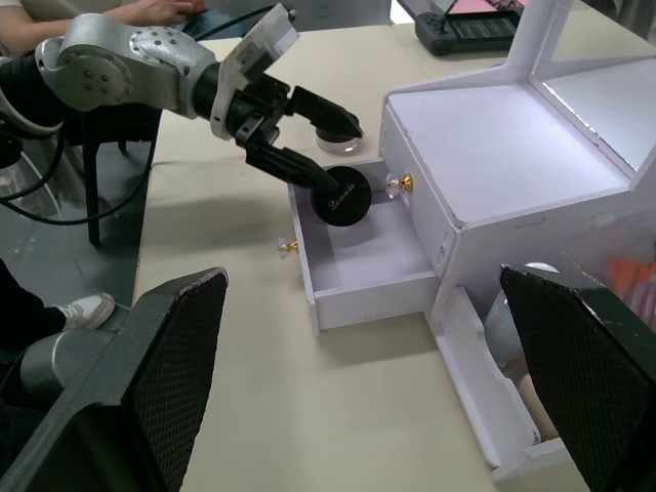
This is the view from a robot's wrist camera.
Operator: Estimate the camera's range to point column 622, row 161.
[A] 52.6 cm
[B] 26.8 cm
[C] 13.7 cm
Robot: [B] 26.8 cm
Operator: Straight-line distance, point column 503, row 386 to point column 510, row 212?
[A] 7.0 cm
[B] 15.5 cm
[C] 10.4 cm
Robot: [C] 10.4 cm
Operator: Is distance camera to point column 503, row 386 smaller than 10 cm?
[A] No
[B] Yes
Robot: [A] No
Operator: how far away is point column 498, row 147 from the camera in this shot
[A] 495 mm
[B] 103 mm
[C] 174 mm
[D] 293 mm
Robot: [D] 293 mm
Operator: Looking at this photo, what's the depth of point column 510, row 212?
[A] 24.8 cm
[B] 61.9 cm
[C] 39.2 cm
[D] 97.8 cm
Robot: [A] 24.8 cm
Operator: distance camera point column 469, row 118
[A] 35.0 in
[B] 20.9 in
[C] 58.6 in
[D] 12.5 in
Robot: [D] 12.5 in
